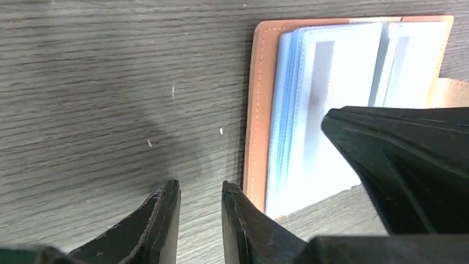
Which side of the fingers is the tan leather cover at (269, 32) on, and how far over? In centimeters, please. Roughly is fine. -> 3 cm to the right.
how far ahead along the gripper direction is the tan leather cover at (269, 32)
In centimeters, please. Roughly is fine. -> 5 cm.
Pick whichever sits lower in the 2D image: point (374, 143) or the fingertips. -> The fingertips.
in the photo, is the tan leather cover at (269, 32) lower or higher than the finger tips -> Higher.
